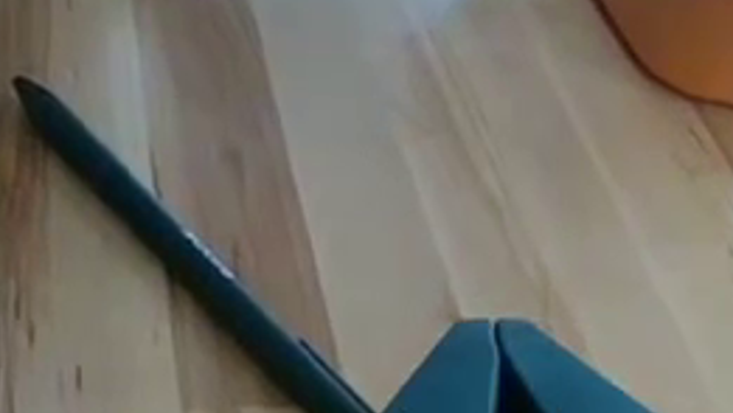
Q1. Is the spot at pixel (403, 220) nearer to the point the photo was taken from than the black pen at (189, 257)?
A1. No.

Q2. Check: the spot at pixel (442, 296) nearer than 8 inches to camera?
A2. No.

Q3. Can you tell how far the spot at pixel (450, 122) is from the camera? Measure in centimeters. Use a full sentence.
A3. The distance from the camera to the spot at pixel (450, 122) is 33.2 centimeters.

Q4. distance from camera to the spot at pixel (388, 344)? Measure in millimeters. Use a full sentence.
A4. The spot at pixel (388, 344) appears at a camera distance of 249 millimeters.

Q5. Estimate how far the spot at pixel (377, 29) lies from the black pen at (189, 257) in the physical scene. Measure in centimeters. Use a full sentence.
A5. From the black pen at (189, 257) to the spot at pixel (377, 29) it is 15.5 centimeters.

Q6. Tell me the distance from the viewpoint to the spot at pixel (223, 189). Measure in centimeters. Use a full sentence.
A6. From the viewpoint of this photo, the spot at pixel (223, 189) is 26.2 centimeters away.

